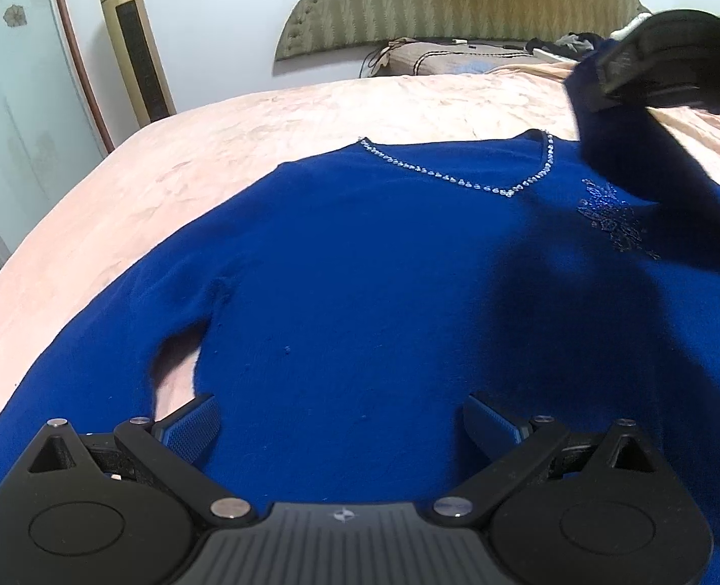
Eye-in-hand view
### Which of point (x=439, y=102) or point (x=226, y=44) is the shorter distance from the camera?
Should be point (x=439, y=102).

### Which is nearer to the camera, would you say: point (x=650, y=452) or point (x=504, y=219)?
Point (x=650, y=452), it seems.

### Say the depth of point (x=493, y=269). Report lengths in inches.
Maybe 8.0 in.

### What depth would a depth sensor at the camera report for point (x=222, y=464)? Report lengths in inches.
It's 5.5 in away.

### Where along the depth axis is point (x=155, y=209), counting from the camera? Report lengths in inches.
About 11.8 in from the camera.

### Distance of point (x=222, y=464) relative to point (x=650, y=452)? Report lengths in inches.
Estimated: 6.0 in.

